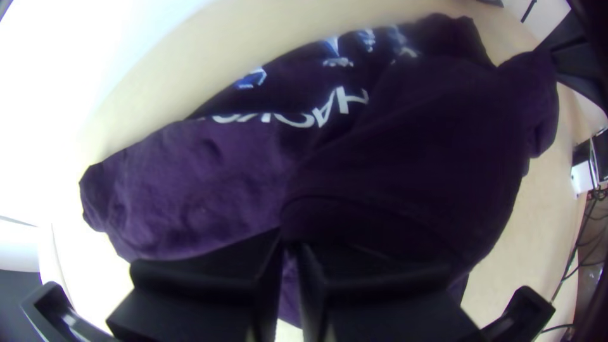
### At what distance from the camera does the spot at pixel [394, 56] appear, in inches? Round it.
Estimated at 6 in.

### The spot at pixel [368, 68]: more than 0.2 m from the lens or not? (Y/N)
N

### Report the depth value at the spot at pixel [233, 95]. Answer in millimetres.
Roughly 172 mm from the viewpoint.

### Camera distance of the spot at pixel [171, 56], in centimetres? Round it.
Around 27 cm.

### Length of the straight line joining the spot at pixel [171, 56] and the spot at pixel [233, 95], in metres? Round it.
About 0.21 m apart.

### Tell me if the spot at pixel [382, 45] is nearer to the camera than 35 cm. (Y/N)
Y

